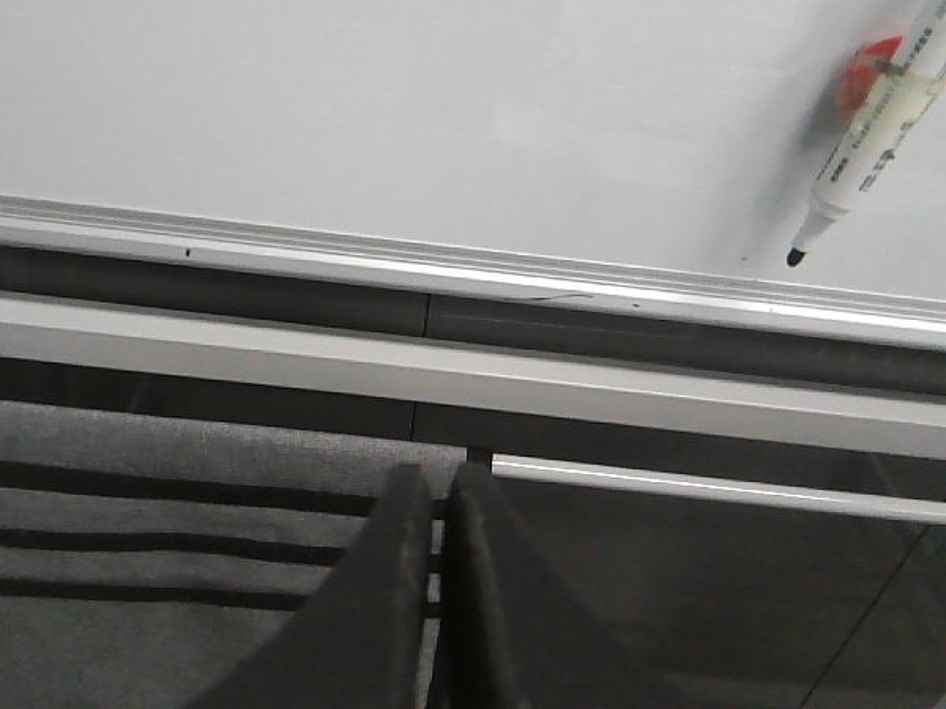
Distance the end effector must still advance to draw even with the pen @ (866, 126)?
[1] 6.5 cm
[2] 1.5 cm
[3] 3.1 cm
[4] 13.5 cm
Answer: [4] 13.5 cm
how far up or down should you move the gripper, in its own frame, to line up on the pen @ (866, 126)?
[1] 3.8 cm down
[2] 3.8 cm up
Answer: [2] 3.8 cm up
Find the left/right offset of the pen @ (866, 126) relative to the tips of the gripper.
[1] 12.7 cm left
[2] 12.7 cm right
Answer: [2] 12.7 cm right
